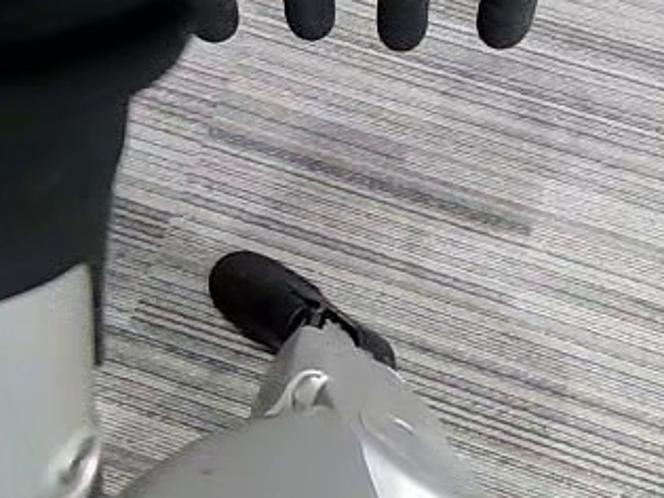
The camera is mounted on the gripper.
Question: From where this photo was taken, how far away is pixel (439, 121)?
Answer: About 63.4 centimetres.

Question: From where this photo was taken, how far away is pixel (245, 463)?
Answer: About 21.5 centimetres.

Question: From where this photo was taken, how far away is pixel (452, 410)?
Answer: About 58.7 centimetres.

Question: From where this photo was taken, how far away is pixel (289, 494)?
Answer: About 20.7 centimetres.

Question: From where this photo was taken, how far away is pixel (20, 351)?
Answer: About 7.4 centimetres.

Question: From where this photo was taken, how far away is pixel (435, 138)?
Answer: About 63.1 centimetres.

